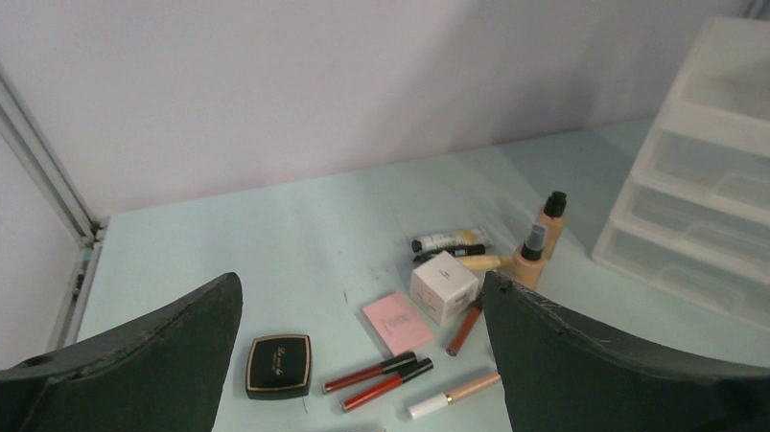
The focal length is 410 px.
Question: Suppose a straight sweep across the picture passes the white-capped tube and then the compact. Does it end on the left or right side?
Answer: Left

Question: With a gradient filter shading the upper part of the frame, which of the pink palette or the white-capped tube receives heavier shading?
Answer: The pink palette

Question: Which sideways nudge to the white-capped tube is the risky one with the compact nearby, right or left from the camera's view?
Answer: Left

